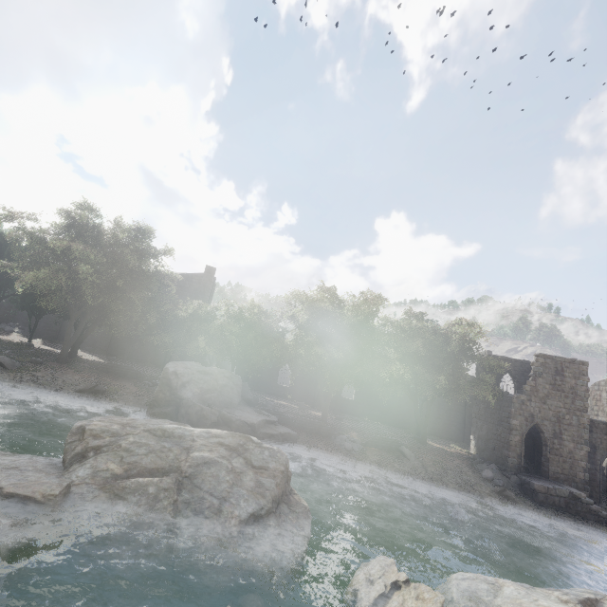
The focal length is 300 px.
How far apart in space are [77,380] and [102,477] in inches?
551

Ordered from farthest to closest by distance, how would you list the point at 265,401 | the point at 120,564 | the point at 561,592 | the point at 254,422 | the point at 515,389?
1. the point at 515,389
2. the point at 265,401
3. the point at 254,422
4. the point at 561,592
5. the point at 120,564

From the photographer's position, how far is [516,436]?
79.9 ft

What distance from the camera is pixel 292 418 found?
2469 centimetres

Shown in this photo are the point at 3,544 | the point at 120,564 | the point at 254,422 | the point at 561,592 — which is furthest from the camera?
the point at 254,422

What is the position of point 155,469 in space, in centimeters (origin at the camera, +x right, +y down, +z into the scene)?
(-481, 539, 984)

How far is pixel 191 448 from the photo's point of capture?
10.6 m

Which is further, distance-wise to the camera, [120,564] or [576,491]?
[576,491]

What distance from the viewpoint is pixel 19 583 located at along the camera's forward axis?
7023 millimetres

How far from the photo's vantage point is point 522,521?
1817 centimetres

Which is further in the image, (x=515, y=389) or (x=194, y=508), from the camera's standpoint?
(x=515, y=389)

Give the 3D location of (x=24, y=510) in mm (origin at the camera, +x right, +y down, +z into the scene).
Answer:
(-7043, 5225, 7652)

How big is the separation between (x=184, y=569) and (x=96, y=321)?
23.5 m

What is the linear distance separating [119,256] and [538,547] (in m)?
31.8

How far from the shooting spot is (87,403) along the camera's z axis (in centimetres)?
1761

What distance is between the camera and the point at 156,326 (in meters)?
31.7

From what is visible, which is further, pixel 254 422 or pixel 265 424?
pixel 265 424

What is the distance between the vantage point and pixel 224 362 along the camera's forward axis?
54812mm

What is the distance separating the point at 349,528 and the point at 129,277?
2397cm

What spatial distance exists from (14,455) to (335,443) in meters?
18.0

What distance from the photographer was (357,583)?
8.47 m

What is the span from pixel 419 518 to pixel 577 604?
287 inches

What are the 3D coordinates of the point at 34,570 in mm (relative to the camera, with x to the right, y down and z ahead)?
(-6465, 6419, 7297)
